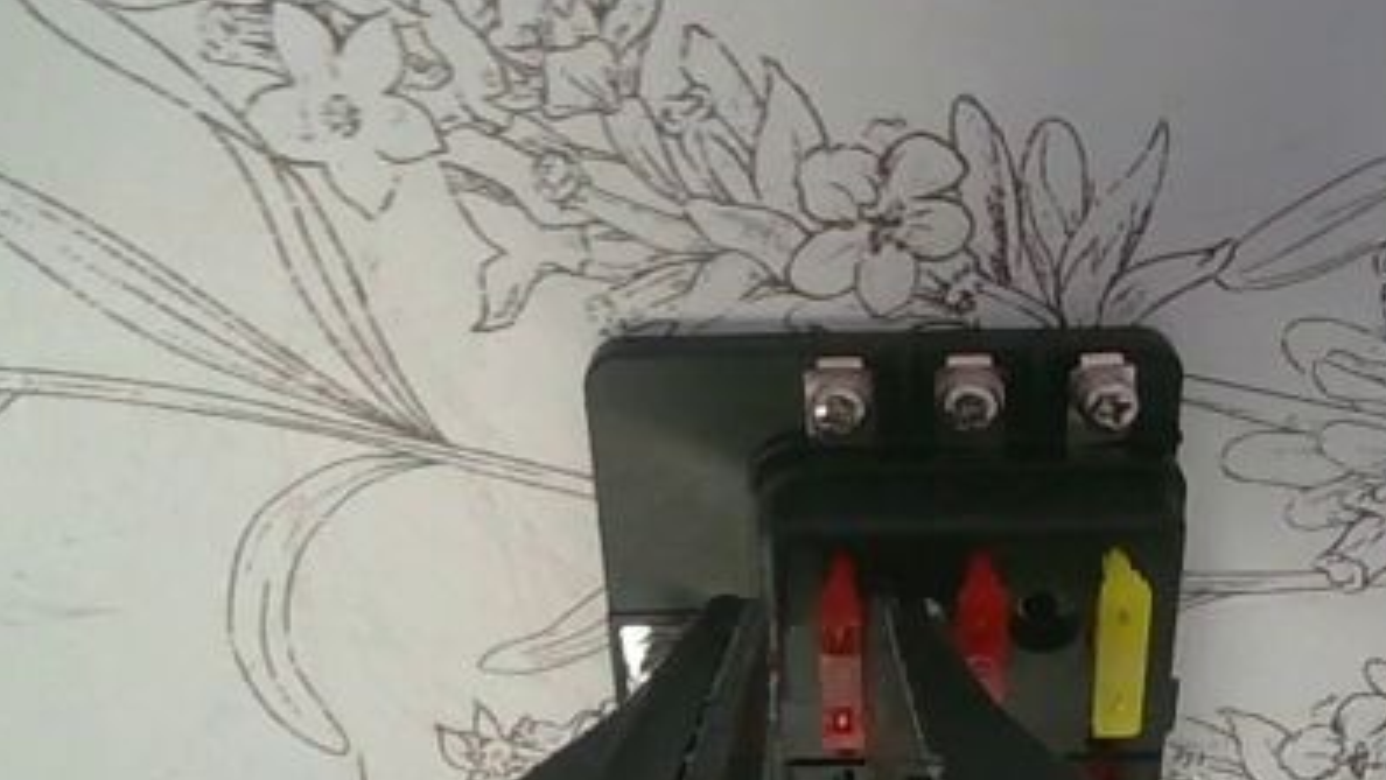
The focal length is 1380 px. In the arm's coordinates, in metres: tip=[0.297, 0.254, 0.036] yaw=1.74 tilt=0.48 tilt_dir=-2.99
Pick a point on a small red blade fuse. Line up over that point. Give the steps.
Small red blade fuse: at (841, 589)
Spot straight below the gripper: (783, 604)
Offset right in the image ≈ 0.007 m
Offset up in the image ≈ 0.003 m
Image right, in the arm's axes = (cos(yaw), sin(yaw)) = (cos(1.74), sin(1.74)) = (-0.168, 0.986)
Image up, in the arm's axes = (-sin(yaw), cos(yaw)) = (-0.986, -0.168)
Move = offset right × image right + offset up × image up = 0.007 × (-0.168, 0.986) + 0.003 × (-0.986, -0.168) = (-0.004, 0.006) m
Goal = tip + move = (0.297, 0.254) + (-0.004, 0.006) = (0.293, 0.260) m
Length of the move = √((-0.004)² + 0.006²) = 0.007 m
Lined up to begin with (within 0.02 m)? 0.007 < 0.02, so yes
